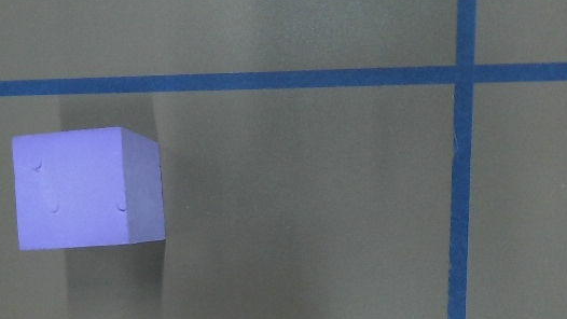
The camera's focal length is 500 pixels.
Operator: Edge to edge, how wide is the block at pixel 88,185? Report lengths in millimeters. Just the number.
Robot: 82
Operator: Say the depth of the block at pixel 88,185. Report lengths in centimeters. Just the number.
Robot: 25.6
